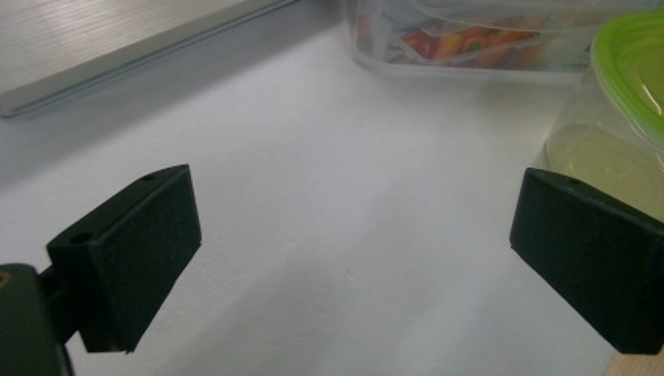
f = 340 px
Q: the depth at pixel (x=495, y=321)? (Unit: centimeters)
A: Around 14.0 cm.
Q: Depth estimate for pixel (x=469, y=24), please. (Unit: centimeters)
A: About 18.8 cm from the camera.
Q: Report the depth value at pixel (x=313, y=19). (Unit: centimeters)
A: It's roughly 24.7 cm from the lens.
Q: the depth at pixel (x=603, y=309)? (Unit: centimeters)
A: It's about 7.1 cm away.
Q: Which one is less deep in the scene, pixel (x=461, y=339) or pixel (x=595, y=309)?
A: That's pixel (x=595, y=309).
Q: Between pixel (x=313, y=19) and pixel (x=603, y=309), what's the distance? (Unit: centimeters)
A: Around 24.0 cm, point to point.
